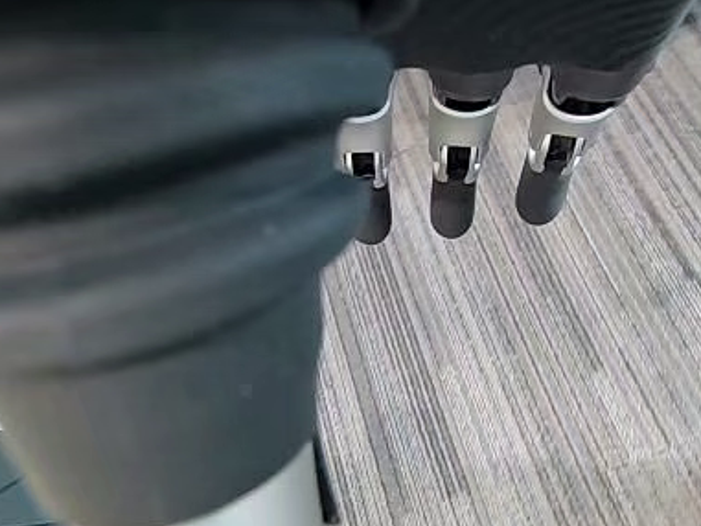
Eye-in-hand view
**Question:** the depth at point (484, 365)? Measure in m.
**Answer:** Point (484, 365) is at a depth of 0.622 meters.

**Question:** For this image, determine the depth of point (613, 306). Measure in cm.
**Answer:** The z-distance from the camera to point (613, 306) is 57.1 centimeters.

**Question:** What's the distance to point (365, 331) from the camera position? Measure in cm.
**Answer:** In this image, the depth of point (365, 331) is roughly 71.1 centimeters.

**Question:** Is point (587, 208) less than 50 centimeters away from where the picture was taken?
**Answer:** No

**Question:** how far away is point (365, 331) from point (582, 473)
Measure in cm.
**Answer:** The distance from point (582, 473) to point (365, 331) is 29.9 centimeters.

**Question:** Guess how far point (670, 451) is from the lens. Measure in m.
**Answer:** The range from the camera to point (670, 451) is 0.512 meters.

